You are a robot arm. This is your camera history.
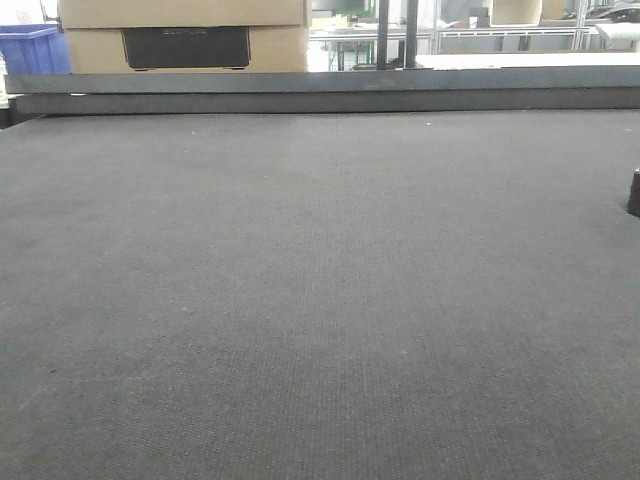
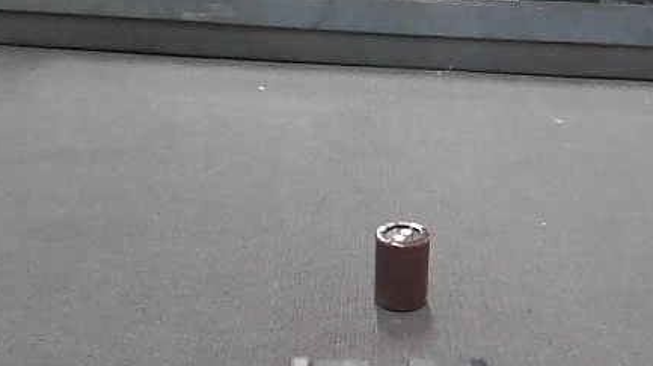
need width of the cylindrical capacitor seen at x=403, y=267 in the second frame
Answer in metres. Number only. 0.029
